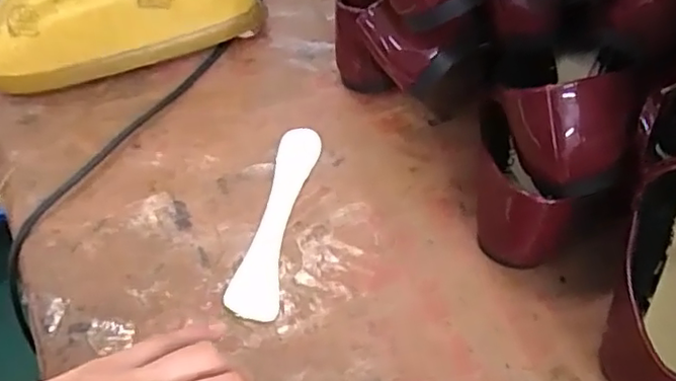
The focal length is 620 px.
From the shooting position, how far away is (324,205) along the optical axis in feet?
1.39

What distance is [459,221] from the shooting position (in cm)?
41.0

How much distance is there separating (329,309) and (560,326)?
0.457ft

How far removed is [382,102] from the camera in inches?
18.60

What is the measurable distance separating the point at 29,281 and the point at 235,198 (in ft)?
0.46

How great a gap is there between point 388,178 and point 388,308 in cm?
10.0

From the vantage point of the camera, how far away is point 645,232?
355 millimetres

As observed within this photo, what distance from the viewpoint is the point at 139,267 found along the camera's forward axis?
40.0 cm

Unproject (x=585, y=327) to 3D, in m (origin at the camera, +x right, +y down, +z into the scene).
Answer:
(0.147, 0.081, 0.366)

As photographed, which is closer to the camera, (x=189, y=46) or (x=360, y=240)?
(x=360, y=240)

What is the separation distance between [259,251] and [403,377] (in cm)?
12.2

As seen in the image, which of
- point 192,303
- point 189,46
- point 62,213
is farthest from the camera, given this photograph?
point 189,46

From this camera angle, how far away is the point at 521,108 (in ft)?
1.06

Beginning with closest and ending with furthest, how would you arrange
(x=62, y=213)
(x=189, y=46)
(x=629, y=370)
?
(x=629, y=370) → (x=62, y=213) → (x=189, y=46)

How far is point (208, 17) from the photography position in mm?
483

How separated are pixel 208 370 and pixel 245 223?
149 mm

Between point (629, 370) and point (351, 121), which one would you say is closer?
point (629, 370)

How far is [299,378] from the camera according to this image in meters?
0.36

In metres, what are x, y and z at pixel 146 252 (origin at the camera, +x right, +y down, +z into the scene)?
(-0.127, 0.041, 0.407)

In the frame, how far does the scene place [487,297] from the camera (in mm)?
382

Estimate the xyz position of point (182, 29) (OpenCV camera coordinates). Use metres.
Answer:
(-0.122, -0.126, 0.483)

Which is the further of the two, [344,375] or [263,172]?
[263,172]
